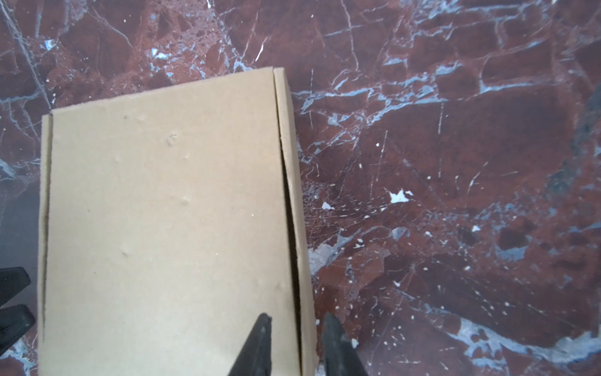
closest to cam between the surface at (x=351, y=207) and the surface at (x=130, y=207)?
surface at (x=130, y=207)

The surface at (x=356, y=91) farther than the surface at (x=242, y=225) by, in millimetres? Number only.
54

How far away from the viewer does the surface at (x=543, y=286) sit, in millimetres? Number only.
149

